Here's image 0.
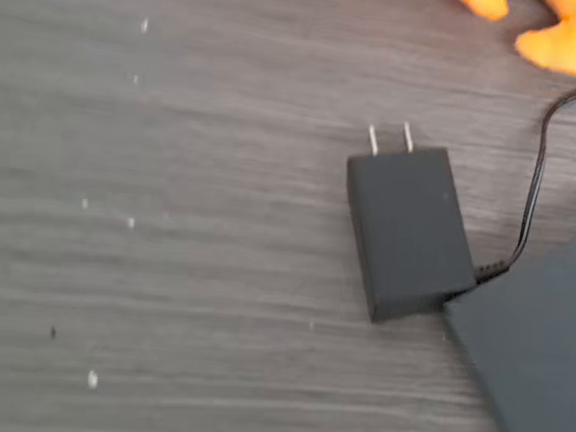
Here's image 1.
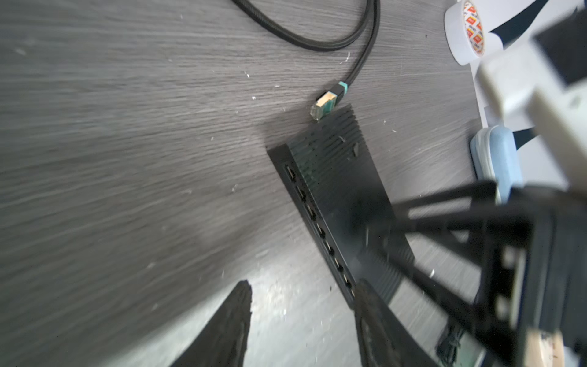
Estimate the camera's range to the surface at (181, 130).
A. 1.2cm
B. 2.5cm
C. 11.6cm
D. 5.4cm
C
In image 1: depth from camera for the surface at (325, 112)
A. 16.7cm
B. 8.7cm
A
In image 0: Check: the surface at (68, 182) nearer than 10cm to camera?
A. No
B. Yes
A
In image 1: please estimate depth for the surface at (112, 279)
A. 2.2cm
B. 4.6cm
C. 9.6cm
C
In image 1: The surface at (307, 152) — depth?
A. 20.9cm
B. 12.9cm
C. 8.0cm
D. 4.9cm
B
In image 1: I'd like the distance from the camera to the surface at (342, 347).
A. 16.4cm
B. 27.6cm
A
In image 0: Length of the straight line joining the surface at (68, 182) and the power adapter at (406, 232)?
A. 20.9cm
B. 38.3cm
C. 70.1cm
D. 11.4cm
D
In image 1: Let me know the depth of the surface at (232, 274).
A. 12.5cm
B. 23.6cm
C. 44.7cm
A
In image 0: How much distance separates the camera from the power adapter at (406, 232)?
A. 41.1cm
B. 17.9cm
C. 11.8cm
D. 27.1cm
B
